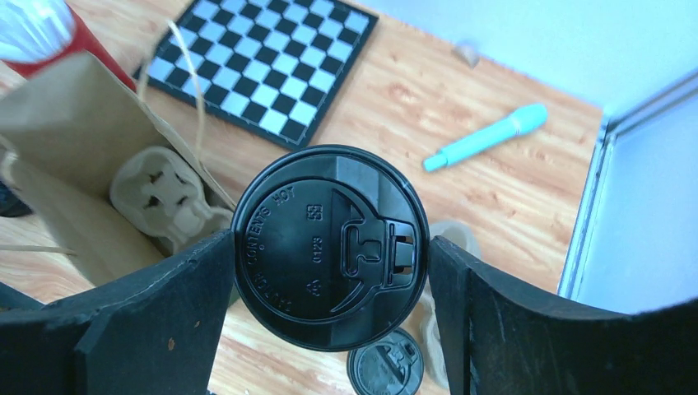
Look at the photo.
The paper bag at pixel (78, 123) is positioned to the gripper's left.
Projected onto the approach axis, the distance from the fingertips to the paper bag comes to 7.4 inches.
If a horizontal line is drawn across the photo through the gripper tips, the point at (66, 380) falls below it.
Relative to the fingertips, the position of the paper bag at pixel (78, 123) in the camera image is higher.
